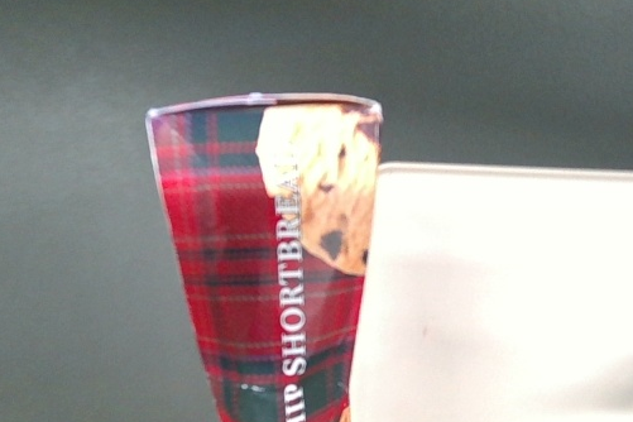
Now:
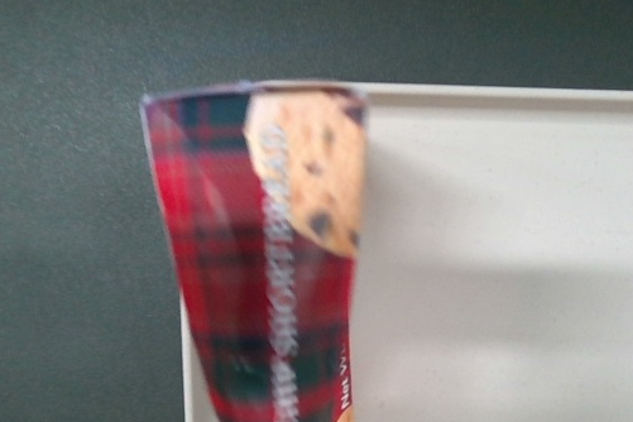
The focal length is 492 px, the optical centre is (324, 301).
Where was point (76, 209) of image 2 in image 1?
hidden
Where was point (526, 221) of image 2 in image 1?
[501, 225]
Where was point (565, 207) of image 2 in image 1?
[520, 218]
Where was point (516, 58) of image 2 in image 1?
[498, 147]
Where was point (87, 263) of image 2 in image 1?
hidden
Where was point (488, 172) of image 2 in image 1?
[484, 201]
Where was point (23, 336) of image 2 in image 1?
hidden
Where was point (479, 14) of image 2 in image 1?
[482, 126]
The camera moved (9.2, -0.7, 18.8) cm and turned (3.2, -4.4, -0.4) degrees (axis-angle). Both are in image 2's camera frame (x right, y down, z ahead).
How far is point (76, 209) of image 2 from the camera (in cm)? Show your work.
Same point in image 1: hidden, so can't triangulate
Depth ≈ 18.1 cm
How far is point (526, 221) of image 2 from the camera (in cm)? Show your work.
Same point in image 1: (501, 225)
Lens distortion: small
Corrected for the turn = (501, 225) rotated by (-3.2, 4.4, 0.4) degrees = (544, 252)
Disparity in y = 252 - 221 = 31 px
Pixels from centre = 252 - 301 = -49 px
Depth = (focal length * move down - pixels from centre * move ahead) / disparity = (492 * (-0.7) - (-49) * 18.8) / 31 = (-344.4 - (-921.2)) / 31 = 576.8 / 31 = 18.6 cm
